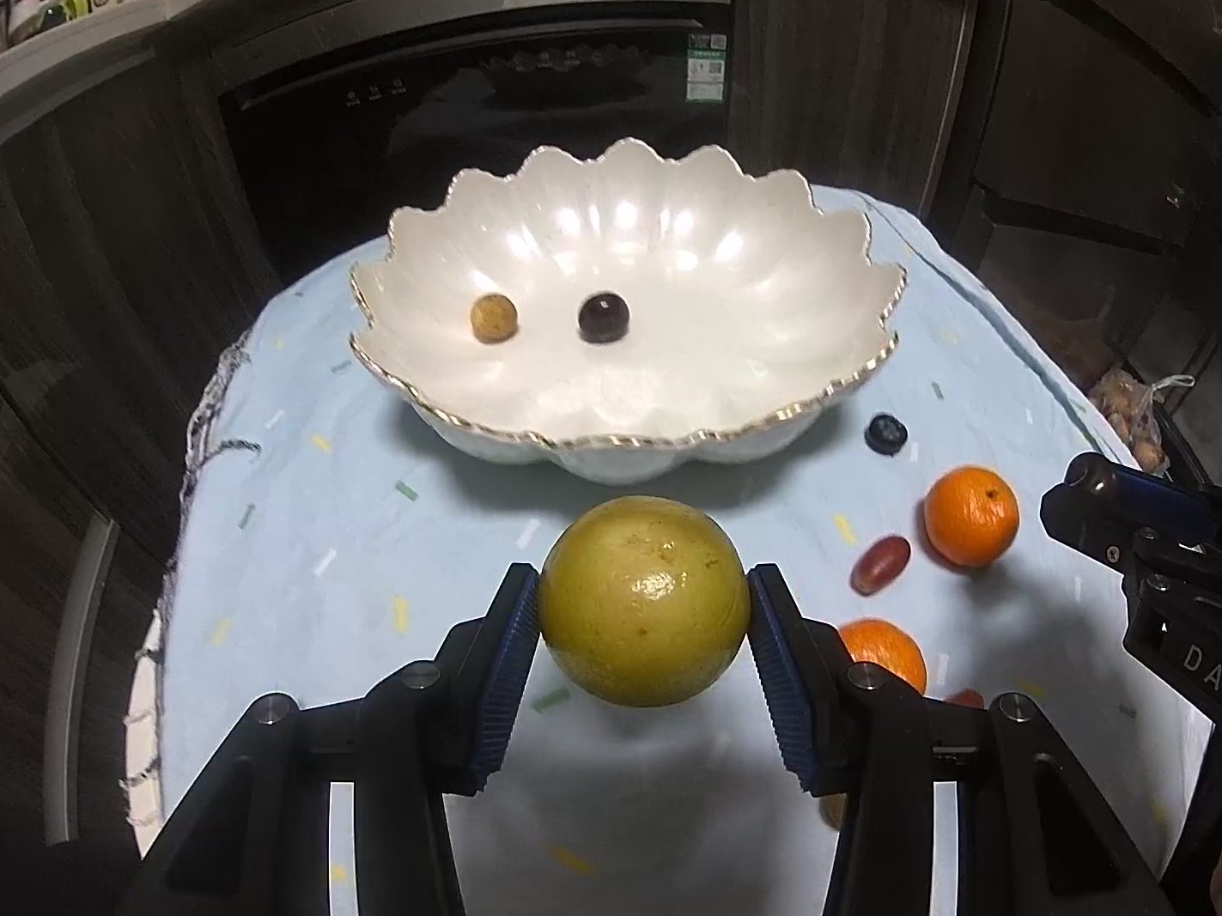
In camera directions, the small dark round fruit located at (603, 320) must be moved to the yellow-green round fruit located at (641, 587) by 21 mm to the right, 92 mm down and 183 mm back.
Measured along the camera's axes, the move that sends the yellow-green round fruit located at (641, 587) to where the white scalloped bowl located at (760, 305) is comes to 72 mm to the right, 111 mm up and 216 mm forward.
